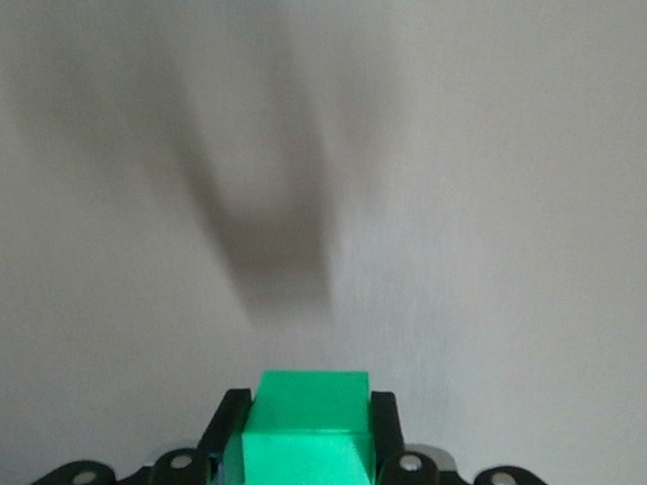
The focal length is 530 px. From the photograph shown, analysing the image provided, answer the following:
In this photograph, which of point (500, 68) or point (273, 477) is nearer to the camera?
point (273, 477)

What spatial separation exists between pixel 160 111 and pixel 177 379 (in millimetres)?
121

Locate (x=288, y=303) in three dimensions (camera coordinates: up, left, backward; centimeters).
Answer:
(-2.6, 1.5, -22.9)

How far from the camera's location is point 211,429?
5.35 inches

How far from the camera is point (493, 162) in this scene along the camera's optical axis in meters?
0.203

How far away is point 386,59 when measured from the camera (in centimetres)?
19.1

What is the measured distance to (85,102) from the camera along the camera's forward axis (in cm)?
19.8

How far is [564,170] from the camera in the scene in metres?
0.204

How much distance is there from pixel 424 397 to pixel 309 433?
125mm

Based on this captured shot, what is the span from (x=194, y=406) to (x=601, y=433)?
0.656 ft

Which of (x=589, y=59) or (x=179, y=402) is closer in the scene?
(x=589, y=59)

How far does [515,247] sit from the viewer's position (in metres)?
0.218

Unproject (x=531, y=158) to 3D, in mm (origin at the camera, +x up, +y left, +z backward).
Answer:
(33, -81, -202)

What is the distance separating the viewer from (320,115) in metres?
0.198

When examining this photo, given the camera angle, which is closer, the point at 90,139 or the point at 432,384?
the point at 90,139

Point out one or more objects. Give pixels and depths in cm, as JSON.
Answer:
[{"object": "green cube", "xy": [309, 472], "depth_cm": 13.9}]

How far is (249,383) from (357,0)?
169 millimetres

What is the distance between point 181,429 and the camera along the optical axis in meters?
0.257
